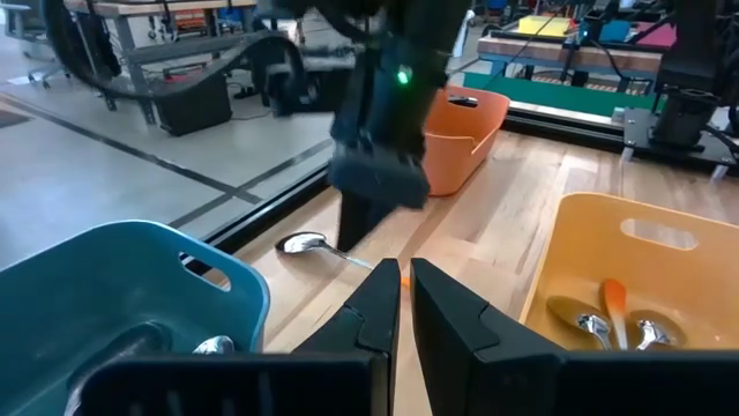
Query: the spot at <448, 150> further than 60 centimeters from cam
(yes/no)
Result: no
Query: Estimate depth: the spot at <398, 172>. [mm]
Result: Depth: 191 millimeters.
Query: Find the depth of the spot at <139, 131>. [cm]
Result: I'd say 287.7 centimeters.
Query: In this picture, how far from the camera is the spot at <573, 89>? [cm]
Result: It's about 131.9 centimeters away.
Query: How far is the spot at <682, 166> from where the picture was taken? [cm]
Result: Around 51.6 centimeters.
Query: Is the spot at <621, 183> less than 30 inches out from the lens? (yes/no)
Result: yes
